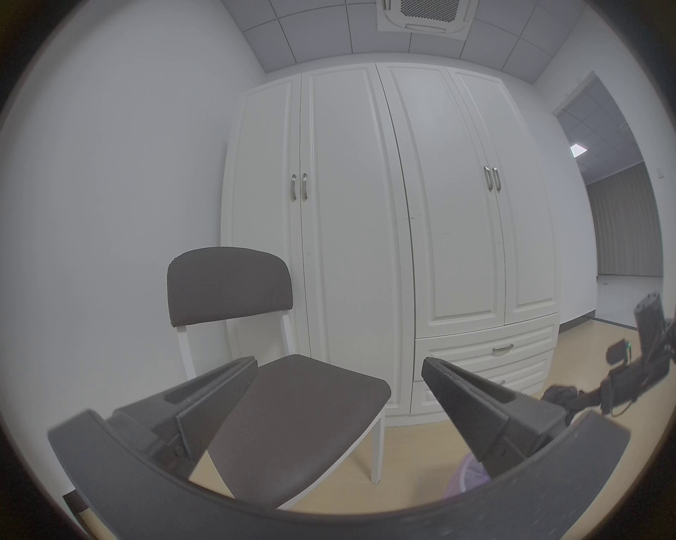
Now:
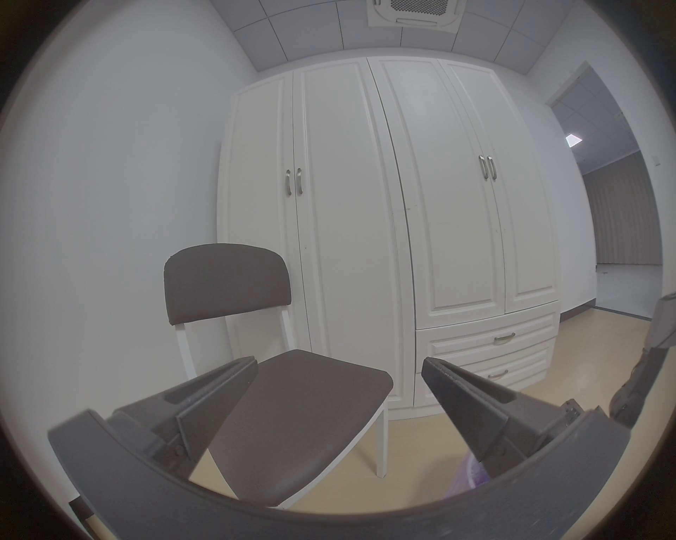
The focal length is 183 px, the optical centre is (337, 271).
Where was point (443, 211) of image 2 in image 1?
[447, 222]
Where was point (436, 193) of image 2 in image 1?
[440, 203]
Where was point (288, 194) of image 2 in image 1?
[293, 199]
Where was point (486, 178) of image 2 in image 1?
[490, 189]
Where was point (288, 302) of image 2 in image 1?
[290, 306]
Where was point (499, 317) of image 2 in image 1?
[498, 328]
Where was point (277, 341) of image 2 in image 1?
[277, 345]
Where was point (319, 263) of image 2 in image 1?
[321, 269]
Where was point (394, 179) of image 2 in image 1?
[399, 188]
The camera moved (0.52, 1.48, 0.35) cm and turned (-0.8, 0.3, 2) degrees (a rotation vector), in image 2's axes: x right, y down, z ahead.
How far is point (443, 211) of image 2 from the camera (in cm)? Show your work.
In image 1: (447, 222)
Lens distortion: too large to triangulate
Depth: about 59.7 cm
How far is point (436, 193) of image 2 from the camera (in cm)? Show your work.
In image 1: (440, 203)
Lens distortion: too large to triangulate
Depth: about 59.8 cm
